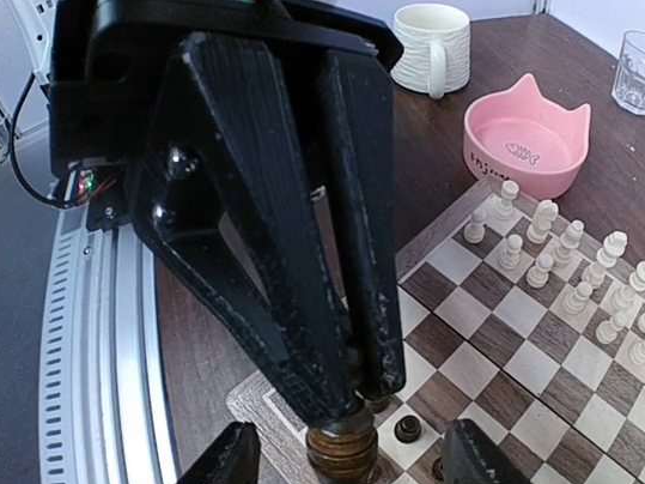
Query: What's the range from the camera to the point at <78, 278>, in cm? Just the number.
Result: 35.0
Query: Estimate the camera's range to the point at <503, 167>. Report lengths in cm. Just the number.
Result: 32.2
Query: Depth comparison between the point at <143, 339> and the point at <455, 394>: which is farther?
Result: point at <143, 339>
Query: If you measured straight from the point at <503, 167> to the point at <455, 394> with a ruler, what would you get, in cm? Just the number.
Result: 19.8
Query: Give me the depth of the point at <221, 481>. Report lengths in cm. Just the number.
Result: 7.0
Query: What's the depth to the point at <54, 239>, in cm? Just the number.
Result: 38.9
